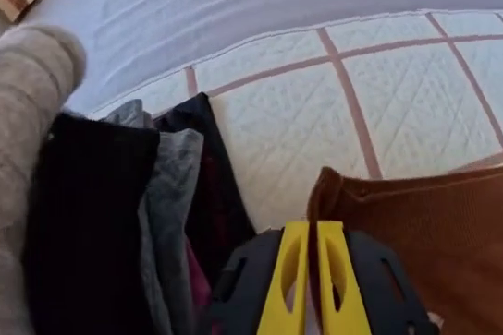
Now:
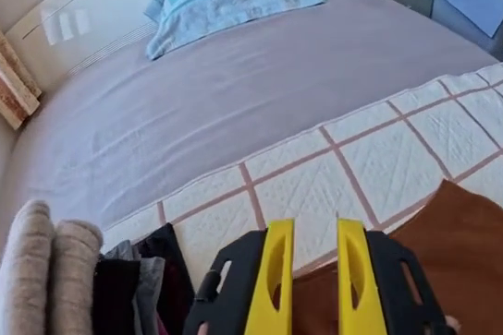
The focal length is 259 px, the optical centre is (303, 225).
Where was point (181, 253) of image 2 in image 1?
[222, 139]
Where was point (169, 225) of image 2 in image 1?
[204, 97]
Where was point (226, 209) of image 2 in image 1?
[298, 81]
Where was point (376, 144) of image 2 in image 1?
[492, 53]
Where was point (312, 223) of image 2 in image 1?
[426, 123]
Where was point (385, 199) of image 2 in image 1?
out of view
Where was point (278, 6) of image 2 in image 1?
out of view
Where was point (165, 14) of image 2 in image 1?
out of view
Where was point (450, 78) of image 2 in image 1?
out of view
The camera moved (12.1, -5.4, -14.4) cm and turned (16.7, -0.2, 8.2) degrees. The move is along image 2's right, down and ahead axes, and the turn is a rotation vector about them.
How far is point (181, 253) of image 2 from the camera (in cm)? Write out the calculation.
In image 1: (222, 139)
Lens distortion: too large to triangulate
Estimated depth ≈ 44.6 cm
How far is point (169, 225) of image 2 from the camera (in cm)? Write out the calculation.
In image 1: (204, 97)
Lens distortion: too large to triangulate
Estimated depth ≈ 46.7 cm
